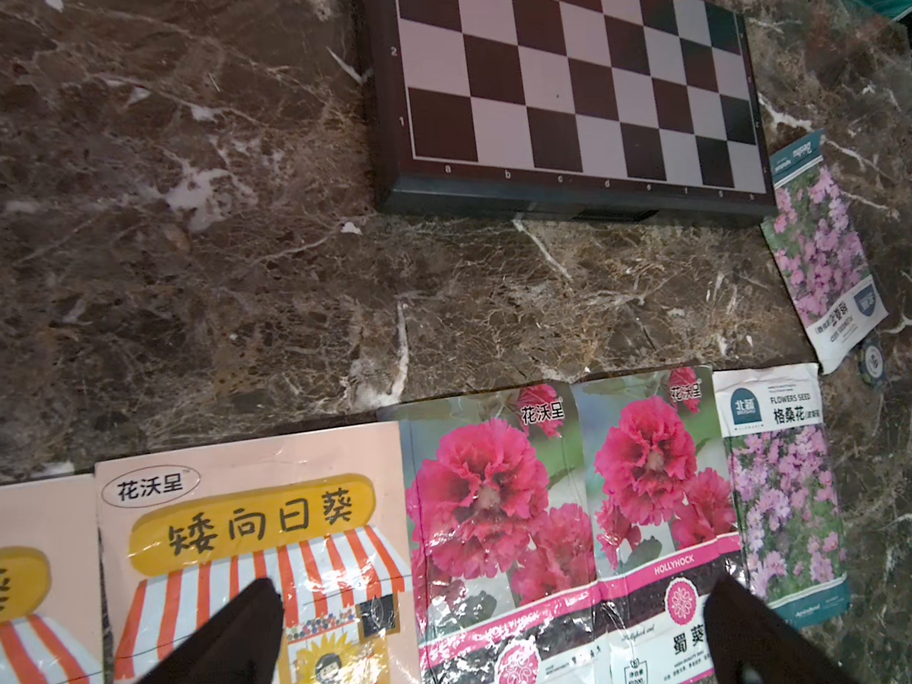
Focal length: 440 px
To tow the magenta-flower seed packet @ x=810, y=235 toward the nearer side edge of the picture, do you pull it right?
Yes.
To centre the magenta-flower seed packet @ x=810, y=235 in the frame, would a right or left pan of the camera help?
Right.
